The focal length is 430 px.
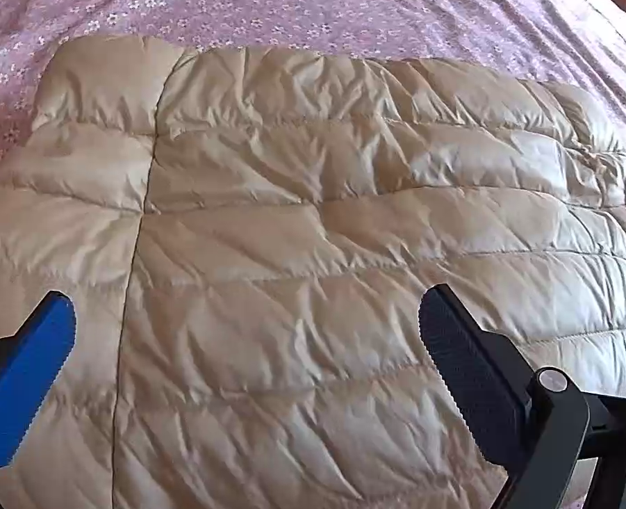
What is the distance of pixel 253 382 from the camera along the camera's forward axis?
14.3 centimetres

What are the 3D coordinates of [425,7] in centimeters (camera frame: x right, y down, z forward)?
(14.4, -28.1, 42.7)

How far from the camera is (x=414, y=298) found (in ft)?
0.54

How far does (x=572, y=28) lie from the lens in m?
0.52

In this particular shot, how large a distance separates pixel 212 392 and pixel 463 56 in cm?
39.6

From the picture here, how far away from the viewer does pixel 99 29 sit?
30.1 centimetres

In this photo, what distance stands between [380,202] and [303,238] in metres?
0.04

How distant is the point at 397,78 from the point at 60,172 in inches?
7.43

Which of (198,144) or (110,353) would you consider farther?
(198,144)

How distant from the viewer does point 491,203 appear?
198 mm

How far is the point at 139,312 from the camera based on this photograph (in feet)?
0.49

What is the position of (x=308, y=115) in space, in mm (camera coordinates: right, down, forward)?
(-2, -70, 207)

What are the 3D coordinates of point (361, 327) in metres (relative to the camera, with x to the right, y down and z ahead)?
(0.018, 0.027, 0.155)

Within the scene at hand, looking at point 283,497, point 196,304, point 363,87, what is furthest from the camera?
point 363,87

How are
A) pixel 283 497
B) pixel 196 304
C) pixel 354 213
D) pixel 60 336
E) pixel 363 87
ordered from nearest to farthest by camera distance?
pixel 60 336 → pixel 283 497 → pixel 196 304 → pixel 354 213 → pixel 363 87

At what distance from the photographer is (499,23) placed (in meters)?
0.45

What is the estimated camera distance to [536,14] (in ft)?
1.70

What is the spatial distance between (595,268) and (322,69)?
18.8 cm

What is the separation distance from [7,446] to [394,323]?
13.0 cm

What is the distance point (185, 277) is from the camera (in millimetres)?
160

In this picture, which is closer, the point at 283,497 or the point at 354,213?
the point at 283,497

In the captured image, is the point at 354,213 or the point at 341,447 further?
the point at 354,213

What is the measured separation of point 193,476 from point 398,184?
0.504ft
